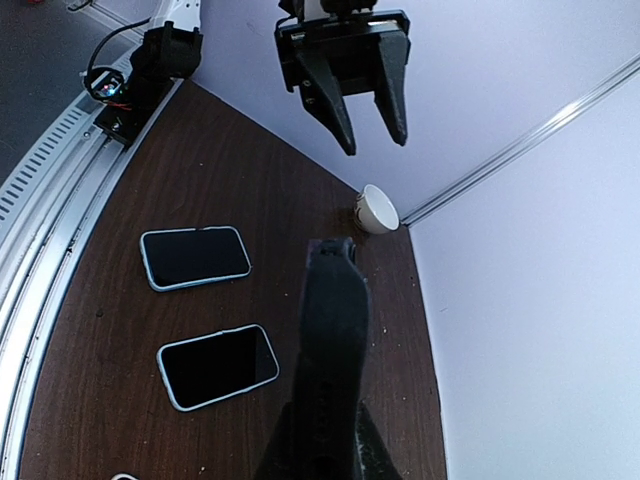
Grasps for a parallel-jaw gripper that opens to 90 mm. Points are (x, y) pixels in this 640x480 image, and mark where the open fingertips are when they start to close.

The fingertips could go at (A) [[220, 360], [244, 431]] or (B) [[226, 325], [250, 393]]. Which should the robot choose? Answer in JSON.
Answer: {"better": "B", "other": "finger_hits_object"}

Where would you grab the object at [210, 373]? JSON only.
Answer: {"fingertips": [[207, 330], [234, 400]]}

